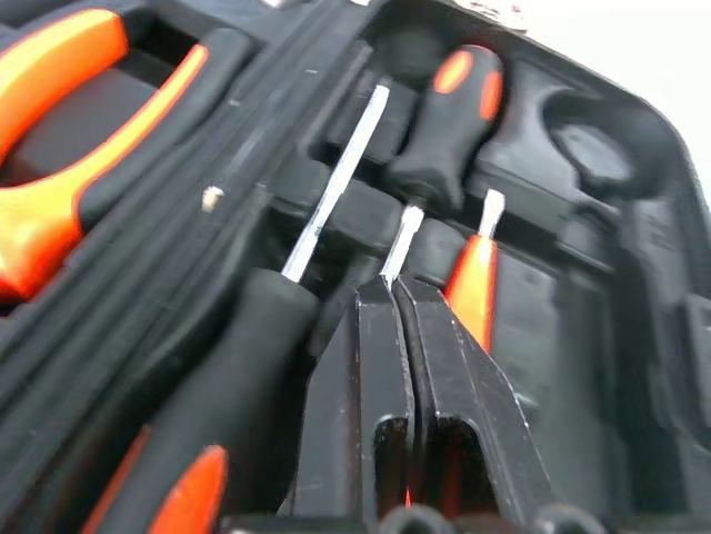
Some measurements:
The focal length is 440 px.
Input: Report the depth value at point 78,190. Report lengths in centimetres. Return JSON.
Output: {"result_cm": 9.6}
Input: Of point 373,267 and point 527,174, which lies nearer to the camera? Return JSON.
Output: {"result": "point 373,267"}
Input: How far away from the viewer does point 272,255 sit (centimetres)? Return JSON.
Output: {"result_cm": 11.6}
